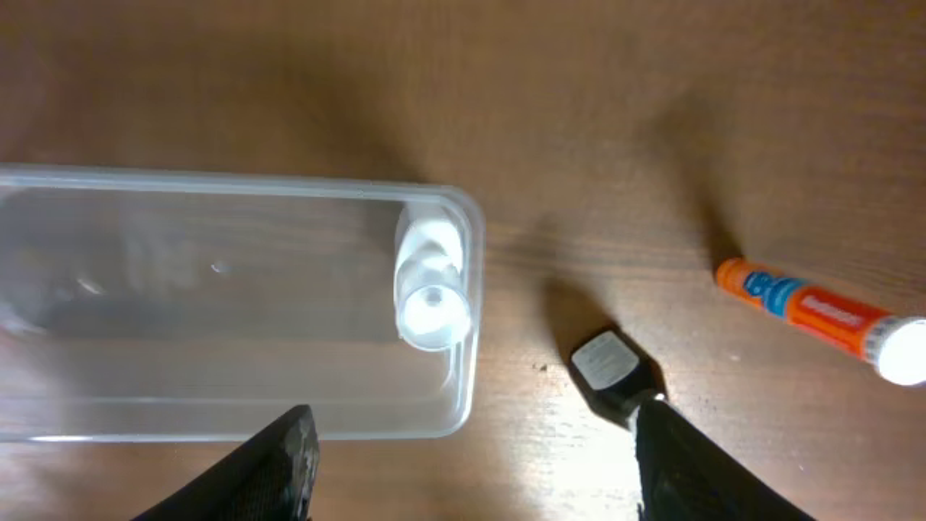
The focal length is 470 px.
Sideways, where's the white label near x=605, y=361 compared to the fingertips?
A: 9.8 centimetres right
B: 9.8 centimetres left
Answer: A
fingertips—the container near x=197, y=291 distance?
A: 14.3 centimetres
B: 29.1 centimetres
Answer: B
Checking: how far is the white label near x=605, y=361 from my camera right now?
A: 15.1 centimetres
B: 31.8 centimetres
Answer: B
